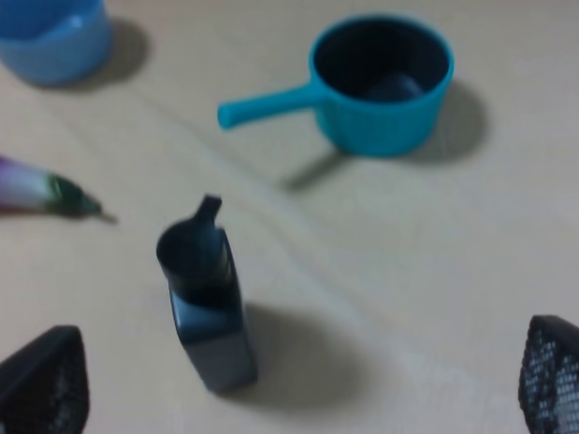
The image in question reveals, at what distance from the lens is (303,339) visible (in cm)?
38.5

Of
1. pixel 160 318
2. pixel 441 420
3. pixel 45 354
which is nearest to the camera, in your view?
pixel 45 354

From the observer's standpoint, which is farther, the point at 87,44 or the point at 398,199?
the point at 87,44

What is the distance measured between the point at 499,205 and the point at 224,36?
314 mm

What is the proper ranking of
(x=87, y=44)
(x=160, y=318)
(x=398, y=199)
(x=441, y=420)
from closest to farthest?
(x=441, y=420), (x=160, y=318), (x=398, y=199), (x=87, y=44)

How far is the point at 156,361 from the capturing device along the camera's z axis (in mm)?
380

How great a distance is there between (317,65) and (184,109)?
0.429 feet

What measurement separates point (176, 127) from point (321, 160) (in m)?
0.133

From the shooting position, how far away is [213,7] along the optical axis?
602 mm

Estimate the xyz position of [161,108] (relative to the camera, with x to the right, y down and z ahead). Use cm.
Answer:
(-11.6, -9.8, 51.6)

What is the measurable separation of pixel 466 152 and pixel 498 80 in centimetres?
9.8

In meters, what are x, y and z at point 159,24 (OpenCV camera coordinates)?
(-0.133, -0.197, 0.587)

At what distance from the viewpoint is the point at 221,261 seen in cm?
27.4

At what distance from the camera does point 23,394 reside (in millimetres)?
83

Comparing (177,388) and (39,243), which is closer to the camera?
(177,388)

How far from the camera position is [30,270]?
423mm

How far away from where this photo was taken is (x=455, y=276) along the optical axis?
1.350ft

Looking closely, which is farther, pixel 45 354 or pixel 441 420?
pixel 441 420

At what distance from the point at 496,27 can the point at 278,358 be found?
40.5 cm

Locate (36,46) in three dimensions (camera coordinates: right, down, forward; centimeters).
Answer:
(-21.7, -14.6, 49.2)

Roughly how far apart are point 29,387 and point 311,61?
395 millimetres

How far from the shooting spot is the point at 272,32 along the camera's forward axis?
57.7cm

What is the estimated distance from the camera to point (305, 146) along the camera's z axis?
1.598 feet
